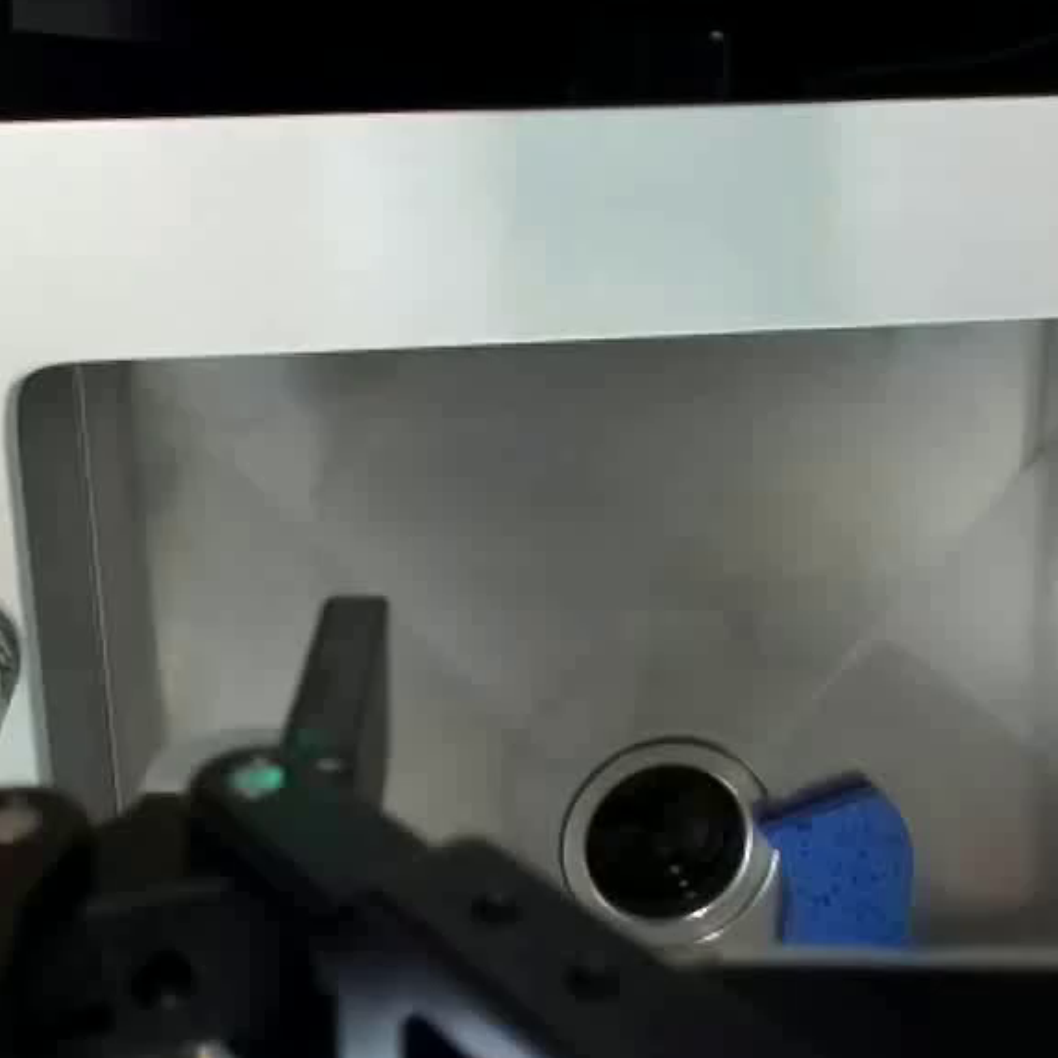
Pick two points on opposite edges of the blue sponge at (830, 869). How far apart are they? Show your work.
Actual size ≈ 6.9 cm
Opposite edges: (783, 878), (913, 855)
Size in pixels = sqrt((913 - 783)^2 + (878 - 855)^2) = 132 px
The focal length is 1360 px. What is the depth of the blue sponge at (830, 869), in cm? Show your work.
Distance = focal length * actual size / size in pixels = 1360 * 6.9 / 132 = 71.1 cm
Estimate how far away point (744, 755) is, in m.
0.715
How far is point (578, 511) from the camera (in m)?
0.680
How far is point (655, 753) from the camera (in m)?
0.709
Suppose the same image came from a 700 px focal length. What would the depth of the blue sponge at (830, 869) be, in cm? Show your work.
Distance = focal length * actual size / size in pixels = 700 * 6.9 / 132 = 36.6 cm
